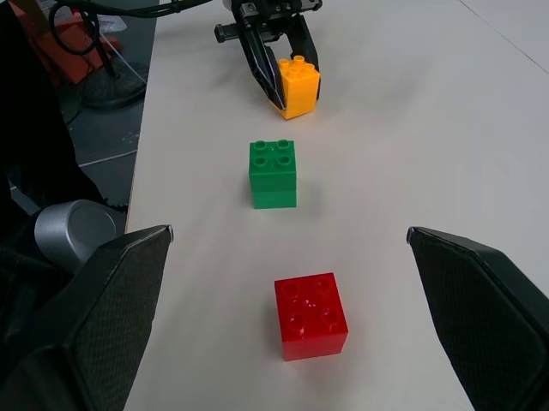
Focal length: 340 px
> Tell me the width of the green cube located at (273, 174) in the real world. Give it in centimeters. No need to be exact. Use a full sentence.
The width across the green cube located at (273, 174) works out to 3 centimeters.
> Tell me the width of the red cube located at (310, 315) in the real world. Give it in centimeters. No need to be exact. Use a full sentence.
The width across the red cube located at (310, 315) works out to 3 centimeters.
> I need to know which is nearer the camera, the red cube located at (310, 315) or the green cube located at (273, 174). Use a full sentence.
Of the red cube located at (310, 315) and the green cube located at (273, 174), nearest the camera position is the red cube.
